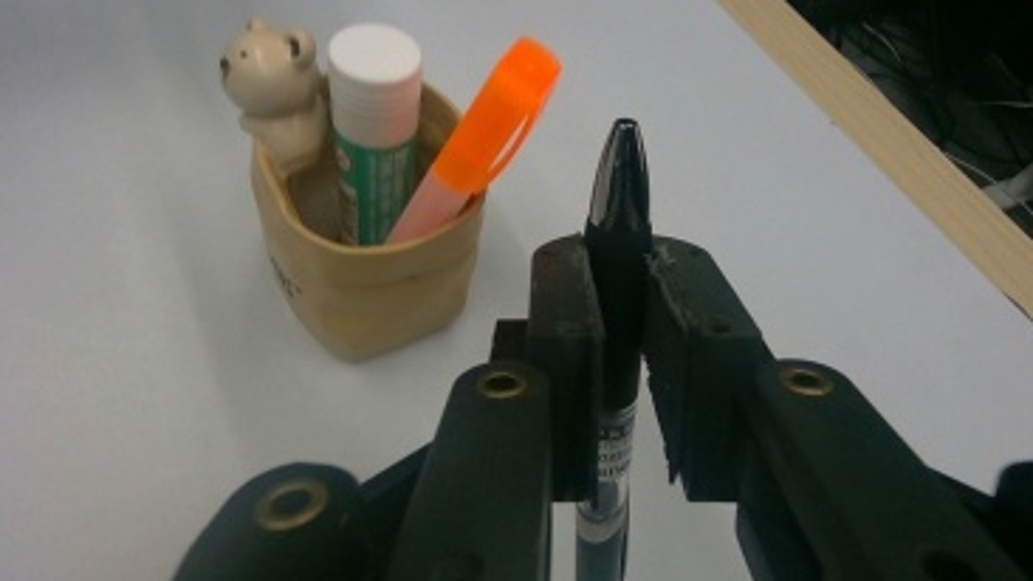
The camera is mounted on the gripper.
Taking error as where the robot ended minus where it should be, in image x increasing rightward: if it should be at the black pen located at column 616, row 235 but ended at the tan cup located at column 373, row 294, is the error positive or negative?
negative
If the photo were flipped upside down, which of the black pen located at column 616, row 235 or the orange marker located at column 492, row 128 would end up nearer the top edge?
the black pen
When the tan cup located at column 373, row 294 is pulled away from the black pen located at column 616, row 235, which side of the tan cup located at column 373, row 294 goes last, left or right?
right
